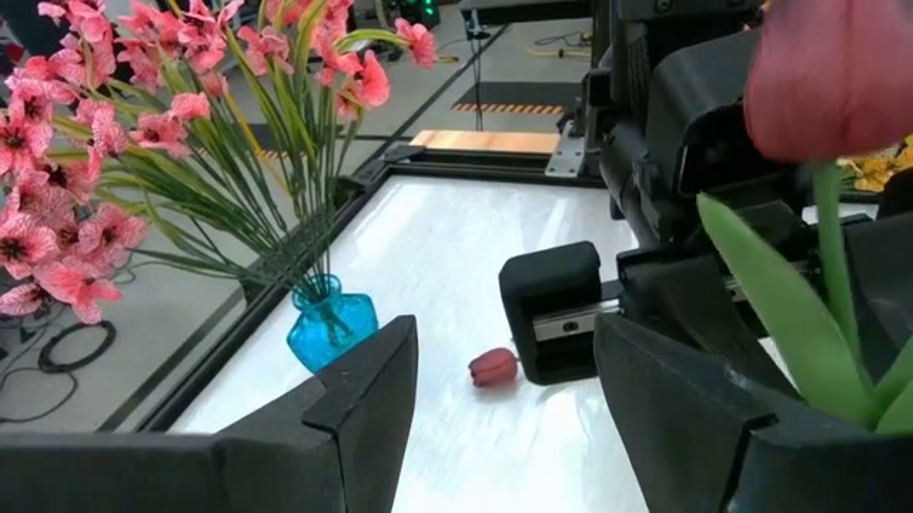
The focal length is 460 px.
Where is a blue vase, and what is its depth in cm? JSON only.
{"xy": [337, 319], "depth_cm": 44.1}
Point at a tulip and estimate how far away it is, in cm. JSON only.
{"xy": [492, 368], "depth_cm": 45.2}
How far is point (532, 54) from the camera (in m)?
3.76
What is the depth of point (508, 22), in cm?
121.9
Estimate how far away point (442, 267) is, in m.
0.62
